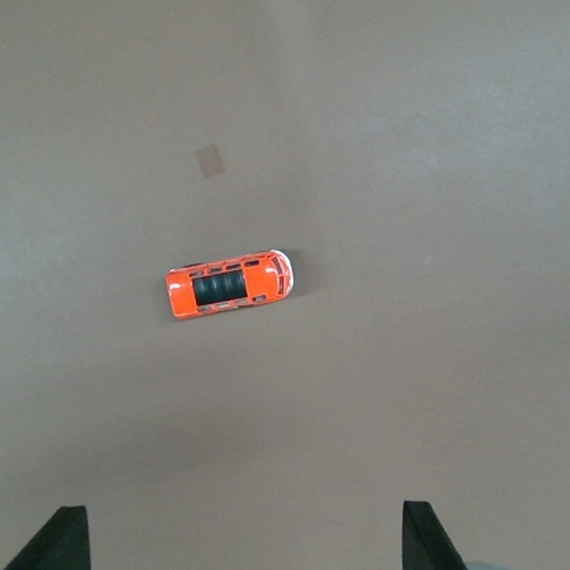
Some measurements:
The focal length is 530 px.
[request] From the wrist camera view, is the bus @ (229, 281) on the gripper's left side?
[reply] yes
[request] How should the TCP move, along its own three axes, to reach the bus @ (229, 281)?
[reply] left by 4.1 cm, then up by 6.2 cm, then forward by 34.9 cm
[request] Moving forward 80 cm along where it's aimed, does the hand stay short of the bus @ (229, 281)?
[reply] no
